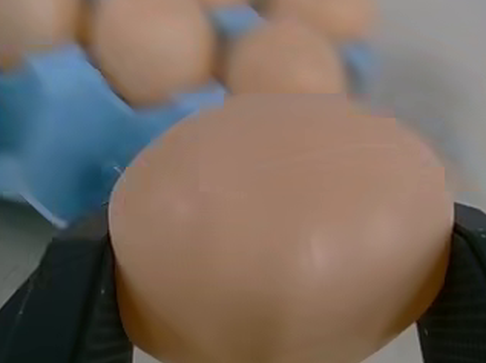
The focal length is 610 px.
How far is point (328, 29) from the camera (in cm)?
22.8
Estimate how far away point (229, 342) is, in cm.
7.5
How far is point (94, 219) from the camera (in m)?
0.087
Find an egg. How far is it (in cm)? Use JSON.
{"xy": [281, 227], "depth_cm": 7.3}
